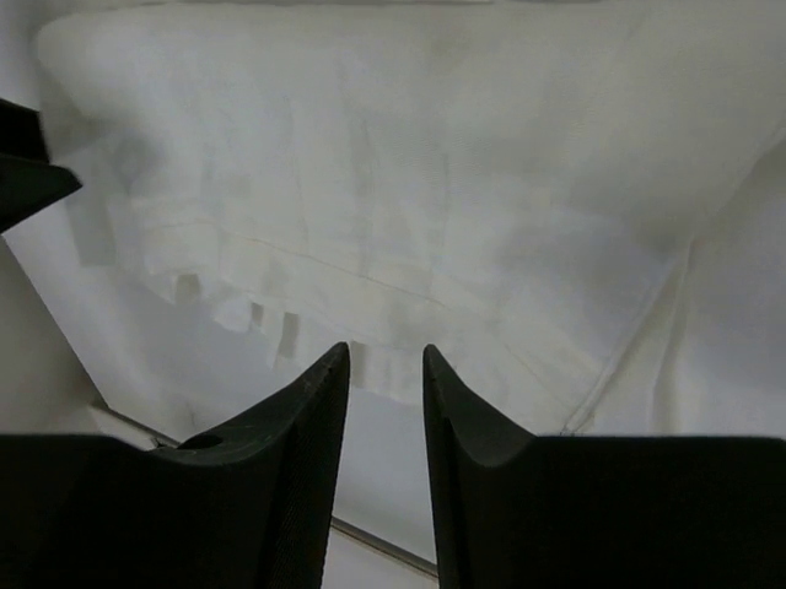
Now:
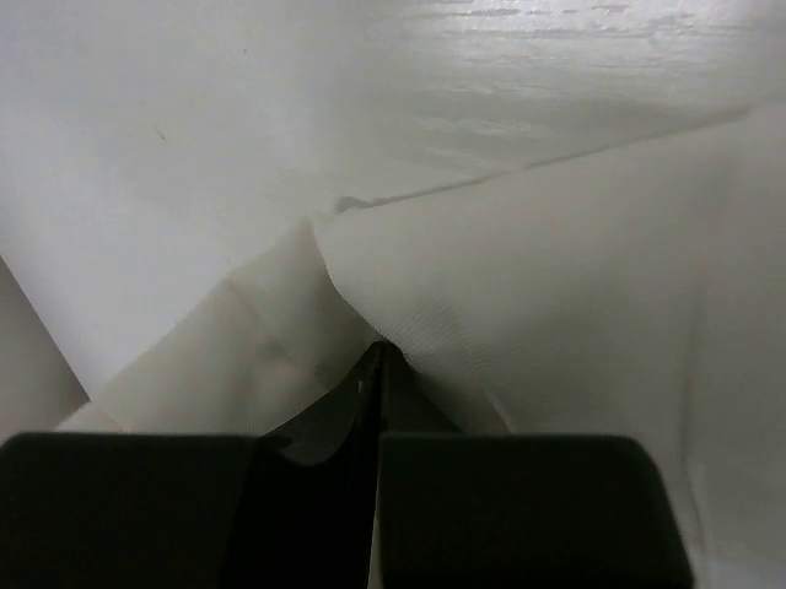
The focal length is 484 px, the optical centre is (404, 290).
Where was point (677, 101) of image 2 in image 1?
out of view
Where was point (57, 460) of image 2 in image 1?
on the gripper
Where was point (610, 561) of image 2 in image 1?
on the gripper
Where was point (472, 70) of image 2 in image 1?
out of view
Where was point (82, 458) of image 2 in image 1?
on the gripper
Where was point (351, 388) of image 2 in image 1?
on the gripper
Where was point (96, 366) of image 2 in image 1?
[87, 320]
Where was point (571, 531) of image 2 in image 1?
on the gripper
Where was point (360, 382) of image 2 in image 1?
on the gripper
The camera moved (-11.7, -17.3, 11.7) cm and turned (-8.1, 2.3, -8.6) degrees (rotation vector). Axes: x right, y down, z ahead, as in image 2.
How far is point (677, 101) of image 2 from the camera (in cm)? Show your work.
In image 1: out of view, so can't triangulate
Depth by eye ≈ 7.5 cm
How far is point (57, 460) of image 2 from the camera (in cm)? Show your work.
In image 1: it moves with the camera, so can't triangulate
Depth by eye ≈ 3.3 cm
